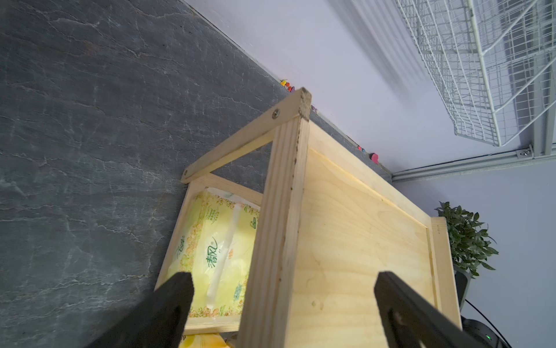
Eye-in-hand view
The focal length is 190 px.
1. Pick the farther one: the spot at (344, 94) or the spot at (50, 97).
The spot at (344, 94).
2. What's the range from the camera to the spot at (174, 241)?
23.7 centimeters.
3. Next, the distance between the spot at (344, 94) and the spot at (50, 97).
50.8 centimeters.
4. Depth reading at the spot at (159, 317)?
7.0 centimeters.
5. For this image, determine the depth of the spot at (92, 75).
23.1 centimeters.
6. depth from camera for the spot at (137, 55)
26.6 centimeters.
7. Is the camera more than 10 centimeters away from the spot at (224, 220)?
Yes.
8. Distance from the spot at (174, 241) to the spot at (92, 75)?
20.9 centimeters.
